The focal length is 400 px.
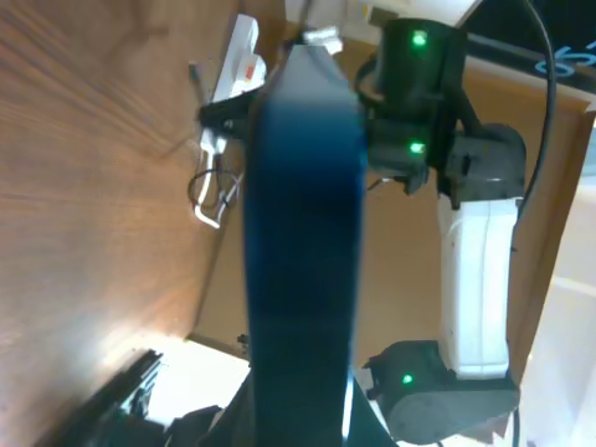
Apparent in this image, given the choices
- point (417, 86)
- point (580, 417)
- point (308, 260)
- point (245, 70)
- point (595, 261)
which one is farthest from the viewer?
point (580, 417)

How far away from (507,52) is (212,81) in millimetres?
743

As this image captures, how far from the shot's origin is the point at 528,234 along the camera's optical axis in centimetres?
92.4

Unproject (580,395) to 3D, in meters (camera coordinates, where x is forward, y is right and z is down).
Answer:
(2.269, 1.640, 0.999)

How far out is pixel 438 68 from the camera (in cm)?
33.3

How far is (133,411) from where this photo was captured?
52.1cm

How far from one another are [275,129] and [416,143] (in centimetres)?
31.5

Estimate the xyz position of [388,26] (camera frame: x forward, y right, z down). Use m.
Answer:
(0.334, 0.076, -0.165)

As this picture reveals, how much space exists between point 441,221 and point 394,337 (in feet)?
2.05

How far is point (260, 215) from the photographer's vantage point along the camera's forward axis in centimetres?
5.1

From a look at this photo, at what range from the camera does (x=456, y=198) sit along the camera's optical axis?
350mm

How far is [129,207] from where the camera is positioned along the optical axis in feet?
1.38

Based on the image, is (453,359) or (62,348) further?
(453,359)

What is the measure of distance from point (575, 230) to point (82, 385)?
2.33 metres

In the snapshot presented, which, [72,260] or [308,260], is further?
[72,260]

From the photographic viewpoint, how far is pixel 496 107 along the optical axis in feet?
3.12

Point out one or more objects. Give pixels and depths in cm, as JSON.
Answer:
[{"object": "phone", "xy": [307, 236], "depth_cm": 5.1}]

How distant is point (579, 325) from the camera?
7.330 ft
